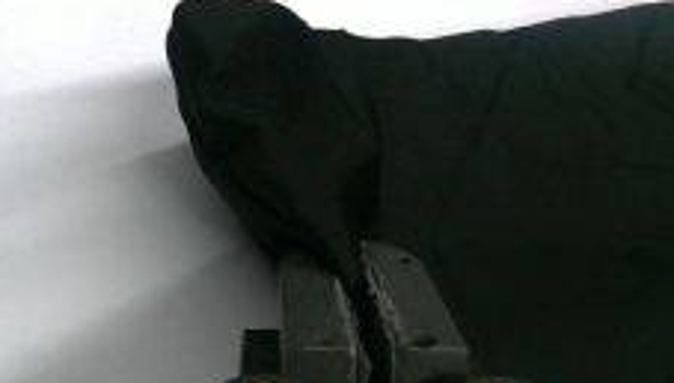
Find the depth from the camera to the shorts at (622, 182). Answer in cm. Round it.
Roughly 20 cm.
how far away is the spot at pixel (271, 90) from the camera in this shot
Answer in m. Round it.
Roughly 0.14 m.
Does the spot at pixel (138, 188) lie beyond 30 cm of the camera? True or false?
False.
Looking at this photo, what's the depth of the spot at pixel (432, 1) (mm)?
Roughly 232 mm.
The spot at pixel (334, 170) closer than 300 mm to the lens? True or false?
True.
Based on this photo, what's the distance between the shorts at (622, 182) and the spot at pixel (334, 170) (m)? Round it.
Roughly 0.11 m.
